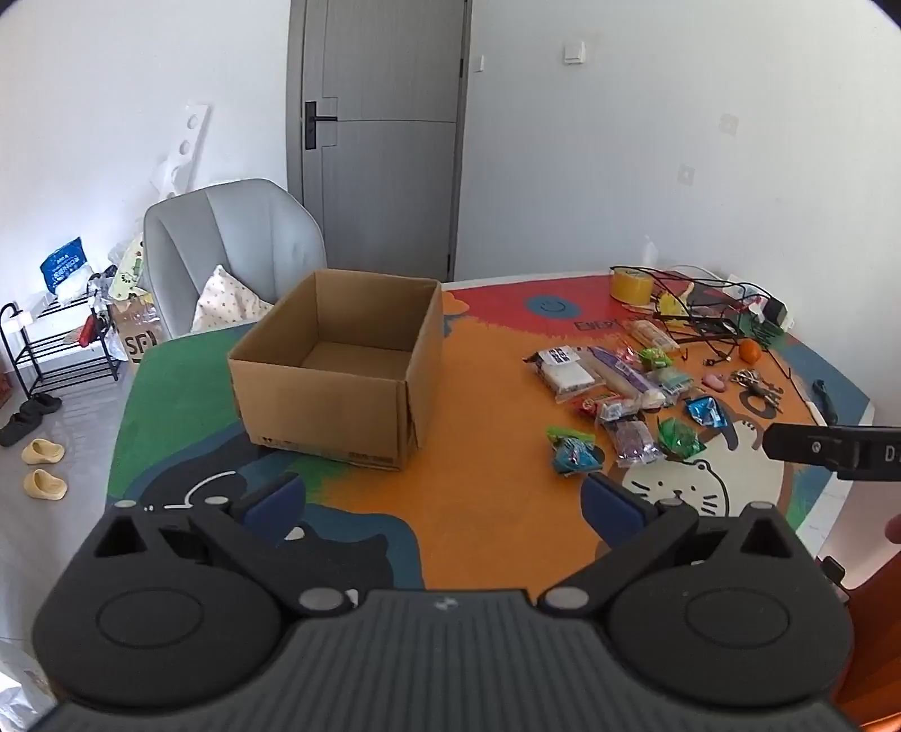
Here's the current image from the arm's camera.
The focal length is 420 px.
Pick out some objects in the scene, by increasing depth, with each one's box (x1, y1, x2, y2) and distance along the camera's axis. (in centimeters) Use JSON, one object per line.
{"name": "blue snack packet", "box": [552, 437, 603, 475], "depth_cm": 35.9}
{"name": "green snack packet", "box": [658, 418, 705, 460], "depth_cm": 37.3}
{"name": "clear plastic snack bag", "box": [604, 418, 664, 468], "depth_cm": 37.5}
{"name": "green snack packet", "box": [546, 426, 595, 447], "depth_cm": 38.9}
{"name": "clear plastic snack bag", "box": [596, 395, 641, 426], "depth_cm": 41.1}
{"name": "blue snack packet", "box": [686, 396, 728, 429], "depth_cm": 42.8}
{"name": "clear plastic snack bag", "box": [524, 346, 604, 403], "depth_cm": 47.7}
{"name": "cardboard box", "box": [229, 269, 443, 468], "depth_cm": 48.0}
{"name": "green snack packet", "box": [638, 347, 672, 369], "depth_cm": 51.0}
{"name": "orange fruit", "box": [739, 339, 762, 365], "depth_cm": 56.3}
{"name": "clear plastic snack bag", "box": [624, 319, 679, 353], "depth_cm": 57.9}
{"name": "yellow tape roll", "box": [610, 267, 653, 306], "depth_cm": 70.2}
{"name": "white spotted pillow", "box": [191, 265, 273, 333], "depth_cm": 83.3}
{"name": "gray chair", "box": [144, 179, 326, 337], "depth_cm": 93.0}
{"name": "cardboard box", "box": [108, 294, 166, 369], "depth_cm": 139.1}

